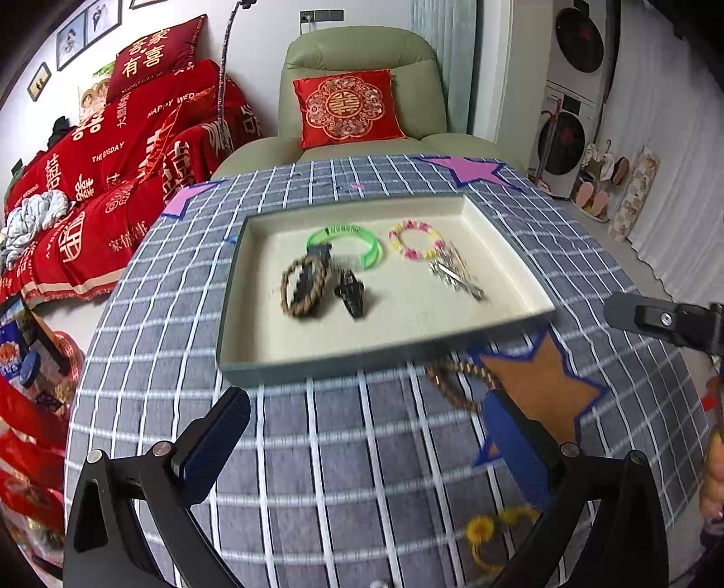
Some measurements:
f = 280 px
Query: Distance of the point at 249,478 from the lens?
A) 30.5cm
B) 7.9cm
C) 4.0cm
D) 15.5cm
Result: D)
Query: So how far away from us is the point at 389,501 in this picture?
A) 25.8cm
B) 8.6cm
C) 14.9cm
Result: C)
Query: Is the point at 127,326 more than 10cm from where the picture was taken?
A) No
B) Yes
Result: B)
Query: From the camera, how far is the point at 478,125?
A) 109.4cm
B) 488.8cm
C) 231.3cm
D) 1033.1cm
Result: A)
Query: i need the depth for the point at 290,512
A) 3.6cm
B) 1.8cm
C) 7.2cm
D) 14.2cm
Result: D)
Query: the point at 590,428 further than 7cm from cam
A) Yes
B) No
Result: A)
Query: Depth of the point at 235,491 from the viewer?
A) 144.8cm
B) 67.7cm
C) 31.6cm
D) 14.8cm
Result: D)
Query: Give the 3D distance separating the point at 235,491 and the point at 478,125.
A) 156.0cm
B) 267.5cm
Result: A)
